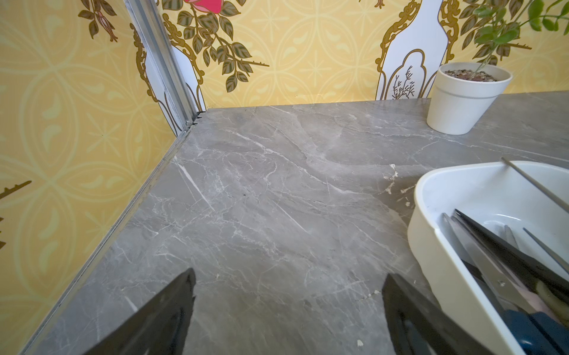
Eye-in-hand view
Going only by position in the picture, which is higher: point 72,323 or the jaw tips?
the jaw tips
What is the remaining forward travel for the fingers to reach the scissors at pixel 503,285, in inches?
1.5 inches
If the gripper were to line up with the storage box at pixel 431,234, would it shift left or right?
right
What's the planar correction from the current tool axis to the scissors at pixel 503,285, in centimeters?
right by 16.8 centimeters, then down by 5.5 centimeters
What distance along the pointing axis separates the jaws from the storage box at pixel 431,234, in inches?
2.1 inches
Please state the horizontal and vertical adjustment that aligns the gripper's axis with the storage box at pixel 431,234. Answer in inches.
right by 4.4 inches, then down by 0.8 inches
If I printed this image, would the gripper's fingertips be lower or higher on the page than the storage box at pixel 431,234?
lower
